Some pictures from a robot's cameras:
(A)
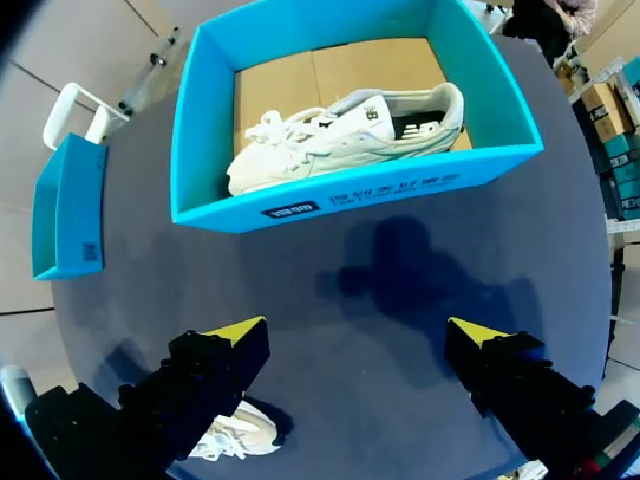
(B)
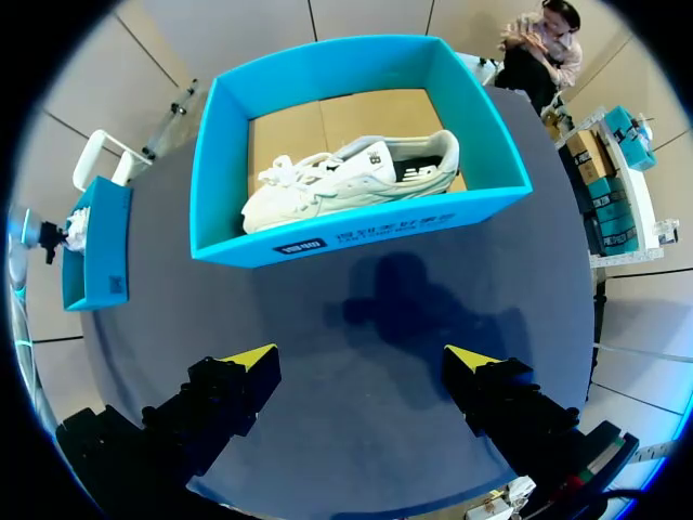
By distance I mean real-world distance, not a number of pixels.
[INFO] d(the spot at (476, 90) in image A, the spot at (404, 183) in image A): 7.3 inches
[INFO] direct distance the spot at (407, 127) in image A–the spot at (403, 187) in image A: 3.6 inches
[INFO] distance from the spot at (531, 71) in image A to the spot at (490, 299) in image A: 18.3 inches
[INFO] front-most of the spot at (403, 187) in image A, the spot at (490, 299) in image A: the spot at (403, 187) in image A
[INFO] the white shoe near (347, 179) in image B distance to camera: 8.5 inches
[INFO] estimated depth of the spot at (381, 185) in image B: 8.5 inches
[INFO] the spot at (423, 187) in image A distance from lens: 10.1 inches
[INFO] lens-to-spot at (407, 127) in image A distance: 10.6 inches
